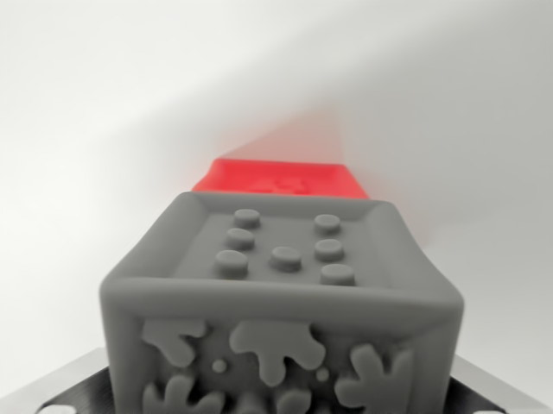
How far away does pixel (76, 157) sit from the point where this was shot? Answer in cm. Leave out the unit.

18.0

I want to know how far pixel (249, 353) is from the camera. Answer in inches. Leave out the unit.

2.9

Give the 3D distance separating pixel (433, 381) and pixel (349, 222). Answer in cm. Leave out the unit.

3.8

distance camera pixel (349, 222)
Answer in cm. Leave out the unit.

10.1

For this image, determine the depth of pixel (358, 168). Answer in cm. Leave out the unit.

18.3

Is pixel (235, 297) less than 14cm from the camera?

yes

